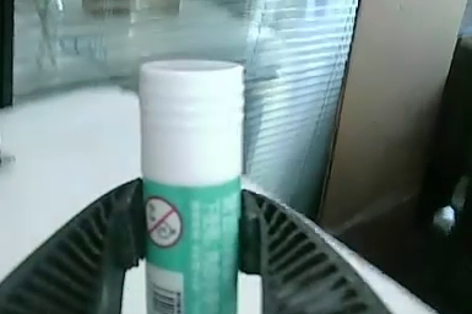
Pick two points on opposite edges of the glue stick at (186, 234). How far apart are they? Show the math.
True span: about 2.1 cm
Edge pixels: (147, 234), (238, 234)
Span in the image = 238 - 147 = 91 px
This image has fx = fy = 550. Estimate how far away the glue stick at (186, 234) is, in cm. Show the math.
Distance from the camera = focal length * true span / span in the image = 550 * 2.1 / 91 = 12.7 cm
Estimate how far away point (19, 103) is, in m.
0.761
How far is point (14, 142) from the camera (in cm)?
66.6
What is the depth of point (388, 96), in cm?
129.9
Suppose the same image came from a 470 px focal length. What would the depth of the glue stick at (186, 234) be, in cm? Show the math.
Distance from the camera = focal length * true span / span in the image = 470 * 2.1 / 91 = 10.8 cm
